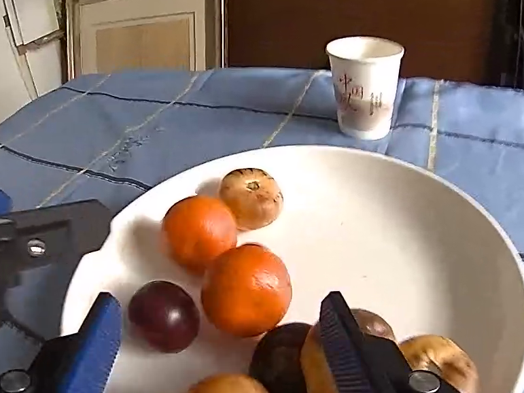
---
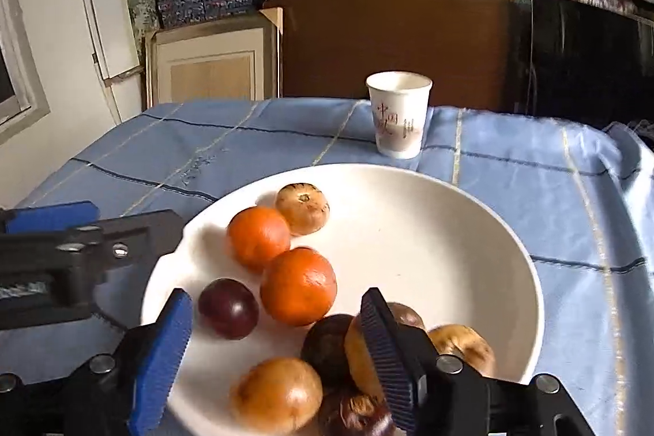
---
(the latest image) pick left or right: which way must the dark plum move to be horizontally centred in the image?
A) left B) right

B

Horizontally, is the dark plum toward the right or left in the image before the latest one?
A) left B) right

A

